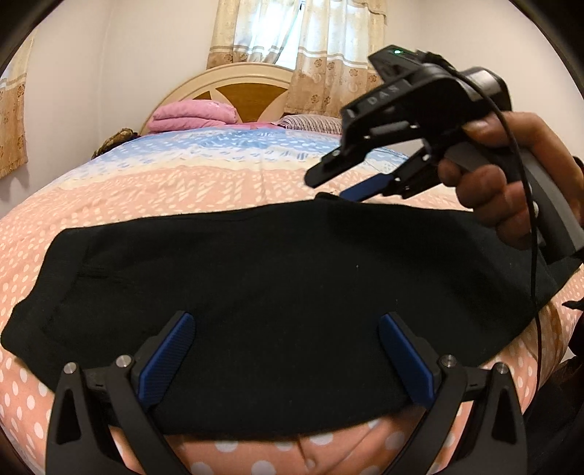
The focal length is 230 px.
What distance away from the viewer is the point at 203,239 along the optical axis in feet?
0.475

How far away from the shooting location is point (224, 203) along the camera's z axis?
9.81 inches

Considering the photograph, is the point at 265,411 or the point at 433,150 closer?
the point at 265,411

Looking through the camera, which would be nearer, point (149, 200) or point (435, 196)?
point (149, 200)

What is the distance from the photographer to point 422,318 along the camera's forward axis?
0.368ft

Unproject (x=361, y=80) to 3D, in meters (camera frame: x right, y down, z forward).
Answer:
(0.643, -1.438, 1.406)

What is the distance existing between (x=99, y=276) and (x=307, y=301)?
135mm

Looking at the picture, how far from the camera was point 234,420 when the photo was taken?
0.070 metres

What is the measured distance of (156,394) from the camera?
62 mm

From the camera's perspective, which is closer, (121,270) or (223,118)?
(121,270)

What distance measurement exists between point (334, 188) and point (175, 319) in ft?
0.909

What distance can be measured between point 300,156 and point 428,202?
1.030 feet

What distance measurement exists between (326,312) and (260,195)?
0.195 meters

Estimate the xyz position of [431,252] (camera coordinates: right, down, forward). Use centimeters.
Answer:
(12.0, 0.2, 15.6)

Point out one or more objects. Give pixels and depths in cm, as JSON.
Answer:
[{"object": "bedspread", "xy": [183, 183], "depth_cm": 29.7}, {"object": "headboard", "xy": [241, 88], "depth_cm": 137.1}, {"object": "folded pink blanket", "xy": [194, 112], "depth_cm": 111.7}]

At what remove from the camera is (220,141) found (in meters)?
0.652

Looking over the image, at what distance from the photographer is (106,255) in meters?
0.115

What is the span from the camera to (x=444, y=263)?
14.8cm
